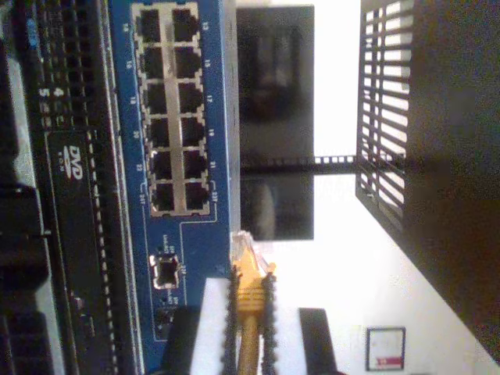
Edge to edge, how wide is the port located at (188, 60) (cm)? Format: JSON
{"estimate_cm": 1.0}
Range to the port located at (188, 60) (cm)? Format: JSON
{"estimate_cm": 19.4}
